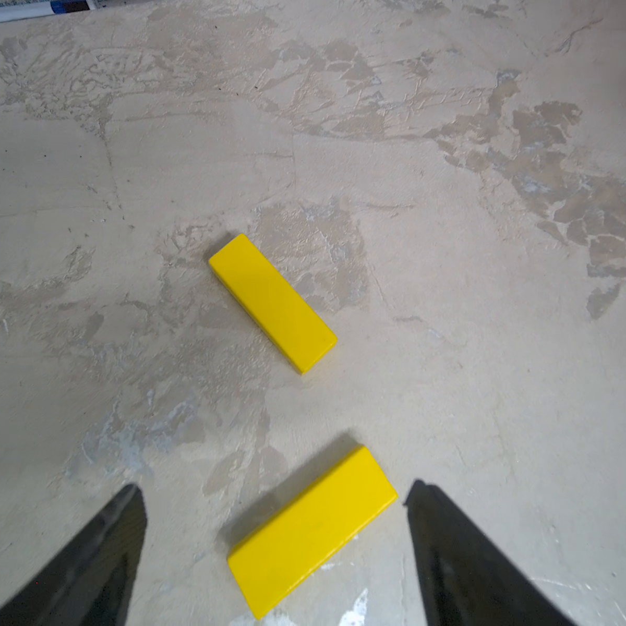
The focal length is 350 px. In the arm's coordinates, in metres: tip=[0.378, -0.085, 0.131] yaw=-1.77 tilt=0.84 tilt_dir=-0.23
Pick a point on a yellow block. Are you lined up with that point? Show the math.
Yellow block: at (313, 527)
Where the gripper would land if lowered vertically: (283, 475)
Error right in the picture ≈ 0.016 m
Error up in the picture ≈ -0.022 m
Picture right, in the arm's axes = (cos(yaw), sin(yaw)) = (cos(-1.77), sin(-1.77)) = (-0.198, -0.980)
Picture up, in the arm's axes = (-sin(yaw), cos(yaw)) = (0.980, -0.198)
Move = error right × picture right + error up × picture up = 0.016 × (-0.198, -0.980) + (-0.022) × (0.980, -0.198) = (-0.025, -0.011) m
New position = tip + move = (0.378, -0.085) + (-0.025, -0.011) = (0.353, -0.096) m
Length of the move = √((-0.025)² + (-0.011)²) = 0.027 m
Lined up (within 0.02 m)? 0.027 ≥ 0.02, so no
